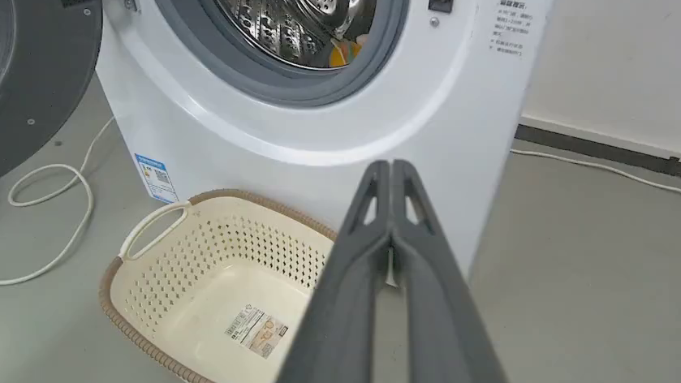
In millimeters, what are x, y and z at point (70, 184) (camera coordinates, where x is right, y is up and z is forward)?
(-571, 16, 893)

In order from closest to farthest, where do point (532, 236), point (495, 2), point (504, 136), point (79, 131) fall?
point (495, 2), point (504, 136), point (532, 236), point (79, 131)

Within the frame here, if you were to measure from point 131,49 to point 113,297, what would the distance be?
32.7 centimetres

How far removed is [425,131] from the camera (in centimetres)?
42.6

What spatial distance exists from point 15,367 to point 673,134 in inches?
49.25

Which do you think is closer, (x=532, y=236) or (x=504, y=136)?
(x=504, y=136)

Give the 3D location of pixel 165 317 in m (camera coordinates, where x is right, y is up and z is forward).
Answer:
(-0.260, -0.187, 0.640)

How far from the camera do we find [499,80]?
1.154ft

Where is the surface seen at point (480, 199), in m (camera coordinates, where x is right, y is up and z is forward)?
(0.163, -0.010, 0.453)

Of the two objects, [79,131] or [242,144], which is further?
[79,131]

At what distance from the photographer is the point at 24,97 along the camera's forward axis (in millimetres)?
491

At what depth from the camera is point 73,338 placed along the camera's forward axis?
644 mm

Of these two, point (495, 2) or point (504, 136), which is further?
point (504, 136)

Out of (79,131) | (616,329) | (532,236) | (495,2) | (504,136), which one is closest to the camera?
(495,2)

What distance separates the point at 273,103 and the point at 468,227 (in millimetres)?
298

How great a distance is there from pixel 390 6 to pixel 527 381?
21.34 inches

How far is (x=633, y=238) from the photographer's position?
28.84 inches

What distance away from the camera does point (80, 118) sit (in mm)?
1076

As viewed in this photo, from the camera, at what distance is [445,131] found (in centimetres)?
41.5

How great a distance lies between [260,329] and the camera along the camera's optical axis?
2.093ft

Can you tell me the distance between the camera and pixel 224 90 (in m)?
0.555

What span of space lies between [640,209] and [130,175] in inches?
43.33

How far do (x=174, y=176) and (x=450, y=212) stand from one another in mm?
483
